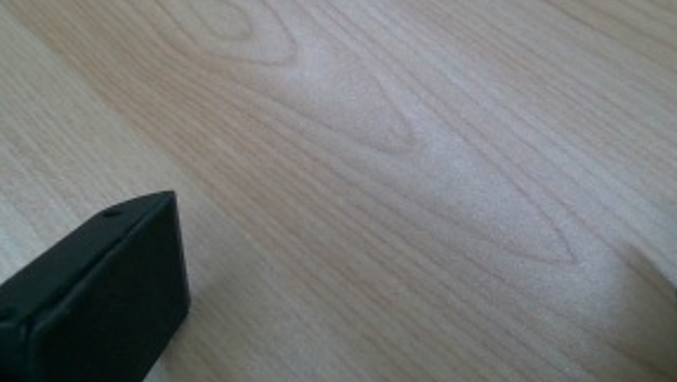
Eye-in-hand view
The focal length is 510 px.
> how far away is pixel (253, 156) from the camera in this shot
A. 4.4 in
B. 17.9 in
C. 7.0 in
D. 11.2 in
A.
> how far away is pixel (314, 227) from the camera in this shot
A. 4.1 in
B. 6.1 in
A.
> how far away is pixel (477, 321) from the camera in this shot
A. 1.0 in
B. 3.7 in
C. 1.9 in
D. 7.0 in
B.
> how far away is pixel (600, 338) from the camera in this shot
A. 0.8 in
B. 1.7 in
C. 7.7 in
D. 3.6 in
D.
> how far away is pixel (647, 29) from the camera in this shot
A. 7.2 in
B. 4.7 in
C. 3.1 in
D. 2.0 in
B.
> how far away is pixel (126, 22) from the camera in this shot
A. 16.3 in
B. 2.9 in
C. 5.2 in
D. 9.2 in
C.
